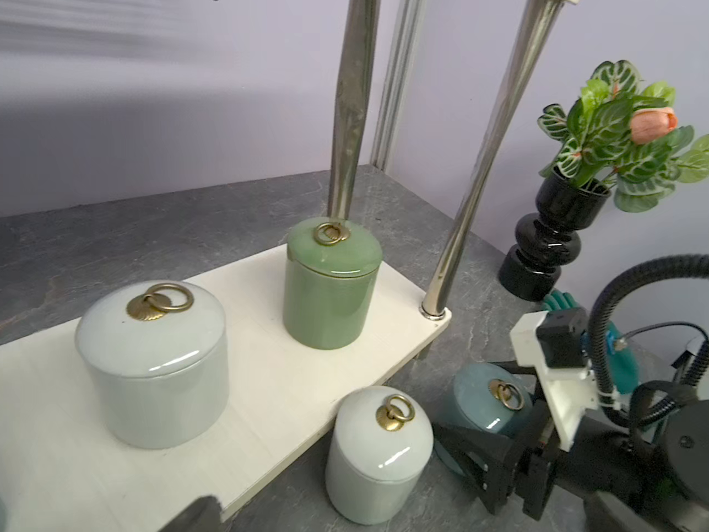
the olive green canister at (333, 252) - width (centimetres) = 7.2
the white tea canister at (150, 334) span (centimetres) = 9.8
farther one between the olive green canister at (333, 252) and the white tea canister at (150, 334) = olive green canister
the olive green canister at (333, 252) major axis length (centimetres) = 10.7
